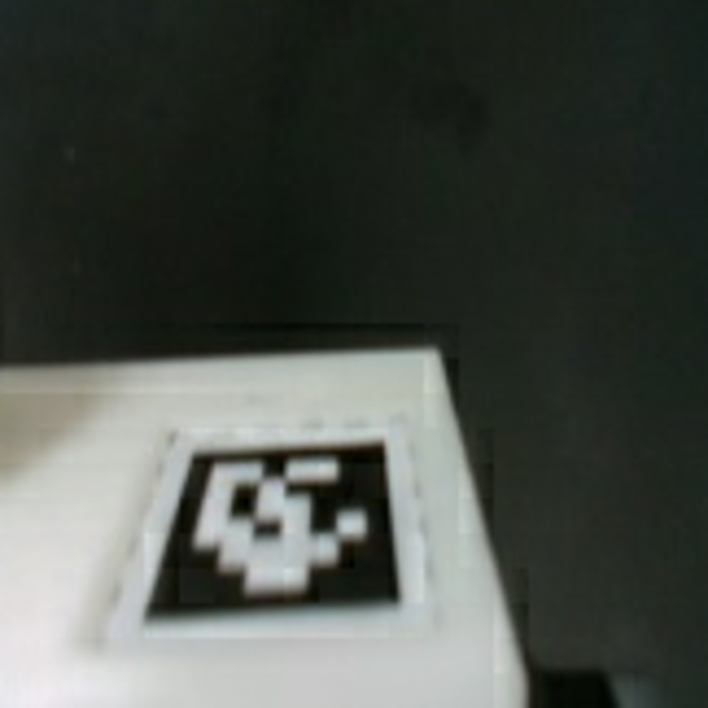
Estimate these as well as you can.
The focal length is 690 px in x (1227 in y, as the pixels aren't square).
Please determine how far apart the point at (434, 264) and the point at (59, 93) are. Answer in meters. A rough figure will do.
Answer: Just about 0.08 m.
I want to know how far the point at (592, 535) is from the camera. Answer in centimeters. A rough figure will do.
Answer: Looks like 15 cm.
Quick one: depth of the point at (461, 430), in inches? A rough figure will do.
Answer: The depth is 6 in.
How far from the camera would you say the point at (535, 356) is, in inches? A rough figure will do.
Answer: About 6 in.
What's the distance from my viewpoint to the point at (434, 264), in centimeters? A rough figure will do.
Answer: 14 cm, roughly.
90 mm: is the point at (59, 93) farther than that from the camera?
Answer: Yes
